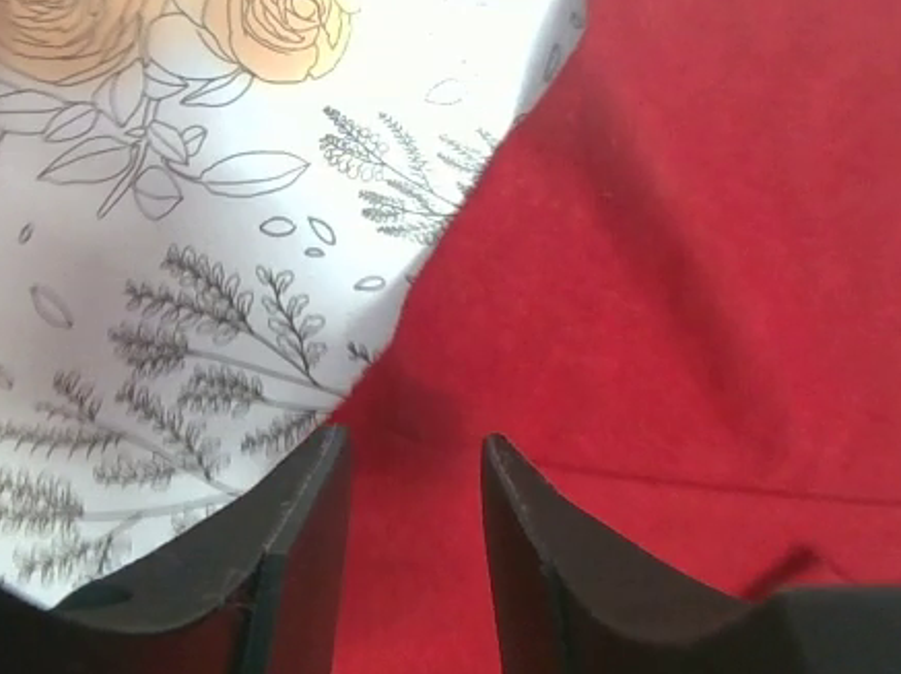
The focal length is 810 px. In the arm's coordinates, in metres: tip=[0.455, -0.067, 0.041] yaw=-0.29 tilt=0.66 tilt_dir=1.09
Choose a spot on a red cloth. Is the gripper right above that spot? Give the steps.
Red cloth: at (765, 283)
Going straight down, the gripper lands at: (394, 412)
Gap right in the image ≈ 0.080 m
Gap up in the image ≈ 0.027 m
Image right, in the arm's axes = (cos(yaw), sin(yaw)) = (cos(-0.29), sin(-0.29)) = (0.958, -0.286)
Image up, in the arm's axes = (-sin(yaw), cos(yaw)) = (0.286, 0.958)
Move = gap right × image right + gap up × image up = 0.080 × (0.958, -0.286) + 0.027 × (0.286, 0.958) = (0.084, 0.003) m
Goal = tip + move = (0.455, -0.067) + (0.084, 0.003) = (0.539, -0.064) m
Length of the move = √(0.084² + 0.003²) = 0.084 m
Lined up (within 0.02 m)? 0.084 ≥ 0.02, so no
